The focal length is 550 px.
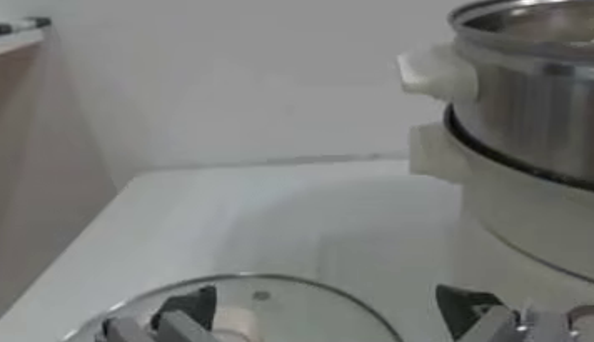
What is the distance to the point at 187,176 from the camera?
29.17 inches

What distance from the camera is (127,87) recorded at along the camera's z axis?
736mm

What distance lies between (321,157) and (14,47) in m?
0.406

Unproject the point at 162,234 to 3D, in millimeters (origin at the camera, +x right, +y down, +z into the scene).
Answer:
(-145, 68, 594)

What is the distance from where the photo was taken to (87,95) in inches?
29.37

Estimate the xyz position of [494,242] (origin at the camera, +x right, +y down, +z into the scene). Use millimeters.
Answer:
(128, 46, 355)

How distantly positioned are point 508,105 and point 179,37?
499mm

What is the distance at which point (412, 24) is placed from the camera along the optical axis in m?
0.664

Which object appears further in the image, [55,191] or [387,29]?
[55,191]

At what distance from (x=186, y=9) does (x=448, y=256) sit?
1.436 ft

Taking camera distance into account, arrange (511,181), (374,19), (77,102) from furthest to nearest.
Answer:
(77,102) → (374,19) → (511,181)

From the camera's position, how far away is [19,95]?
29.76 inches

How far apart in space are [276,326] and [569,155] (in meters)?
0.248

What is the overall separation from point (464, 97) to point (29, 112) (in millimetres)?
640

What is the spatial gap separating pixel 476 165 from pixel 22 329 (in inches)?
15.23

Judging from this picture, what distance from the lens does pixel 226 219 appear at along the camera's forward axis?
0.614 meters

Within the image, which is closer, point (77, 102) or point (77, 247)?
point (77, 247)

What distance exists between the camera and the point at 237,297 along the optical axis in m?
0.460

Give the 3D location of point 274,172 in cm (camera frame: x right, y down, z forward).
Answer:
(-3.0, 0.2, 72.4)

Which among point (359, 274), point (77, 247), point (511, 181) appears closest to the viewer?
point (511, 181)

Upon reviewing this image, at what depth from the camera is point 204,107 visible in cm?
73.4

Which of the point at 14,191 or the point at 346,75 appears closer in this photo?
the point at 346,75

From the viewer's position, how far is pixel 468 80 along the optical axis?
0.330 meters
